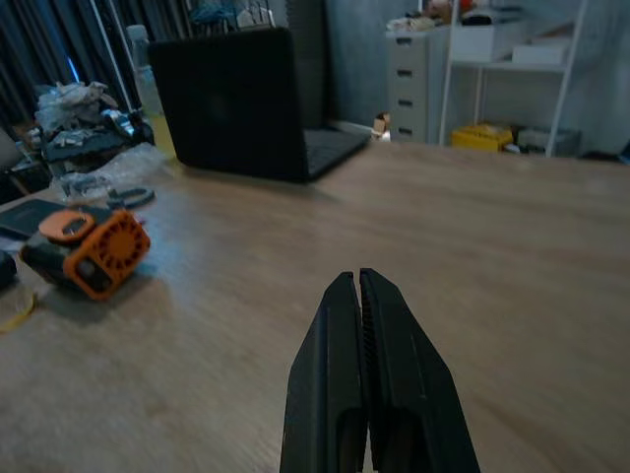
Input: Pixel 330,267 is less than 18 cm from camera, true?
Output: No.
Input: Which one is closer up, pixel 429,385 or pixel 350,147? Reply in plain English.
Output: Pixel 429,385 is closer.
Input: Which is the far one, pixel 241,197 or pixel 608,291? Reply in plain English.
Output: Pixel 241,197.
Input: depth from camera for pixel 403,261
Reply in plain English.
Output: Around 36.9 cm.
